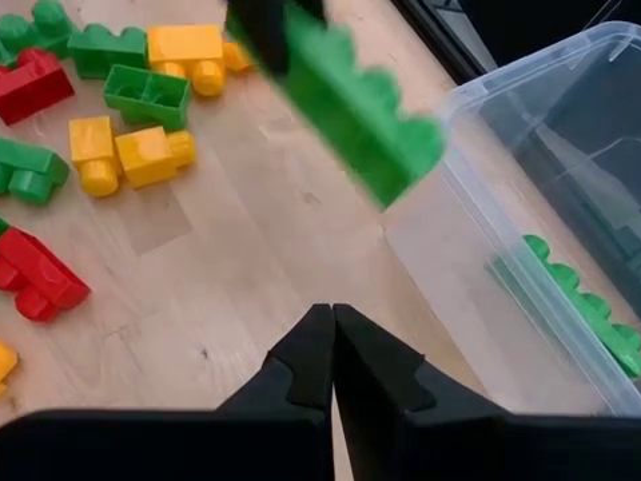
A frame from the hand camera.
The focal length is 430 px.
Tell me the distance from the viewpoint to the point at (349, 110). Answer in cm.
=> Roughly 18.4 cm
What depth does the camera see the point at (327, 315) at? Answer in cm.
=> Roughly 9.4 cm
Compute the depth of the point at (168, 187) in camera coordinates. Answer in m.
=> Roughly 0.351 m
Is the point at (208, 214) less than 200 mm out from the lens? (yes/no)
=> No
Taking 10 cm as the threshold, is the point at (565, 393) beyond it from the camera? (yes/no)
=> Yes
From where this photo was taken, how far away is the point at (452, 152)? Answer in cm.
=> Roughly 23.0 cm
